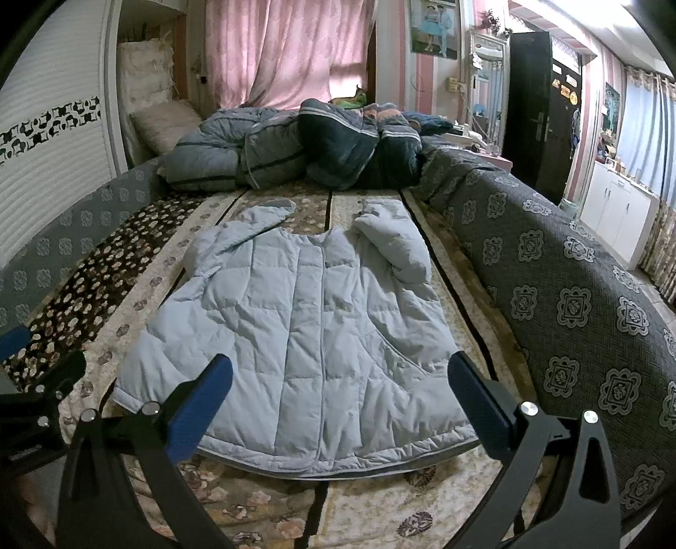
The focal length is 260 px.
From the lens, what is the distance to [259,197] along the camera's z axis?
107.2 cm

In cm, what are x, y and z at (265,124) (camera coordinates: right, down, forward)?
(-38.0, -79.6, 114.0)

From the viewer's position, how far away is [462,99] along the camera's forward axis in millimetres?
1603

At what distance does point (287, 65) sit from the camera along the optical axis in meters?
1.403

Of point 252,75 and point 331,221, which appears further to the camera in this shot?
point 252,75

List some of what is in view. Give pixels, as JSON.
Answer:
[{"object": "grey patterned padded rail", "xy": [571, 303]}]

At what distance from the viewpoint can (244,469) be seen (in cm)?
26.4

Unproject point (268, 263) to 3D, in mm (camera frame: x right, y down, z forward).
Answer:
(-168, -36, 611)

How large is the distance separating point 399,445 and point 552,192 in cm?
237.3

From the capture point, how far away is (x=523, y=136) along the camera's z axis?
5.268 ft

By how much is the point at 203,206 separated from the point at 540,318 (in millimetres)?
1265

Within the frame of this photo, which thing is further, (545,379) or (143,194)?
(143,194)

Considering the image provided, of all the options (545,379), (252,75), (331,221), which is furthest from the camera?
(252,75)

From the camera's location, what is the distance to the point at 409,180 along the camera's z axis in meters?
1.066

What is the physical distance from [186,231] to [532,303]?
3.580ft

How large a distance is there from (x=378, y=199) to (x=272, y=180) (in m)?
0.536

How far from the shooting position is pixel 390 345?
434mm

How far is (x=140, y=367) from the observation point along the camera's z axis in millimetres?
312
